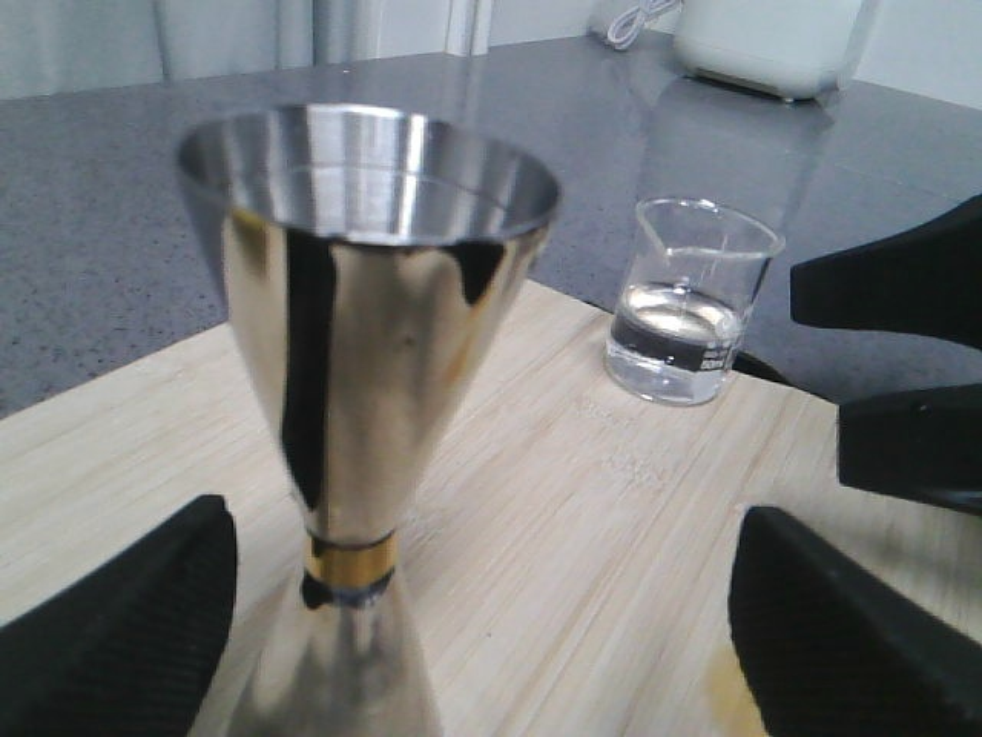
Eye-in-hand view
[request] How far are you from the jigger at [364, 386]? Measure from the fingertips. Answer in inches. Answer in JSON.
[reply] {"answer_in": 1.7}
